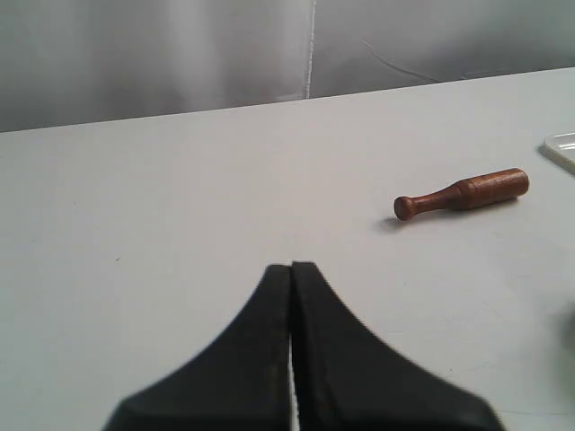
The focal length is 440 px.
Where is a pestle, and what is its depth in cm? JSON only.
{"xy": [463, 194], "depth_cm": 40.7}
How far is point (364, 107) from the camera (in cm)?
61.1
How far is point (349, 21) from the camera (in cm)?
64.9
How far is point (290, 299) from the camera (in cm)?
9.6
